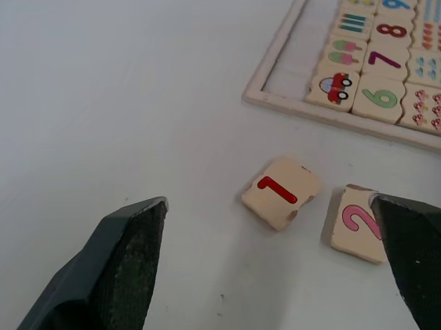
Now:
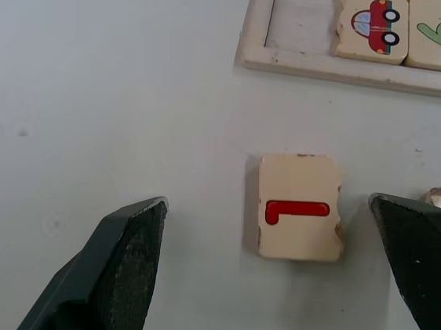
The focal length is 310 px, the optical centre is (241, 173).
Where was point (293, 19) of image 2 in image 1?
[283, 78]
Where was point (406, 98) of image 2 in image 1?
[346, 132]
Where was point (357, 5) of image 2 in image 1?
[325, 74]
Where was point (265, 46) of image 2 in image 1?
[261, 91]
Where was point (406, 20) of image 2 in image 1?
[355, 86]
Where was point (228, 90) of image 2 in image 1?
[233, 113]
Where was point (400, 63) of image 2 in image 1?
[347, 111]
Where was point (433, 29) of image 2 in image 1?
[372, 94]
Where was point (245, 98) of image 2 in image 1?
[242, 119]
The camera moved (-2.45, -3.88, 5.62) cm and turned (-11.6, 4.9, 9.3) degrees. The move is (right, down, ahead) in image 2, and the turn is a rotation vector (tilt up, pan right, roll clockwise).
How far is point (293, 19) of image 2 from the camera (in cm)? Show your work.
Same point in image 1: (283, 78)
Lens distortion: small
Corrected for the turn = (283, 78) rotated by (11.6, -4.9, -9.3) degrees = (236, 1)
Disparity in x = 236 − 293 = -57 px
Pixels from centre = 236 − 241 = -5 px
Depth = (focal length × move right − pixels from centre × move ahead) / disparity = (310 × (-2.45) − (-5) × 5.62) / (-57) = (-759.5 − (-28.1)) / (-57) = -731.4 / (-57) = 12.8 cm
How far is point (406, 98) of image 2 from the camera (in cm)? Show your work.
Same point in image 1: (346, 132)
Lens distortion: small
Corrected for the turn = (346, 132) rotated by (11.6, -4.9, -9.3) degrees = (309, 52)
Disparity in x = 309 − 406 = -97 px
Pixels from centre = 309 − 241 = 68 px
Depth = (focal length × move right − pixels from centre × move ahead) / disparity = (310 × (-2.45) − 68 × 5.62) / (-97) = (-759.5 − 382.16) / (-97) = -1141.66 / (-97) = 11.8 cm
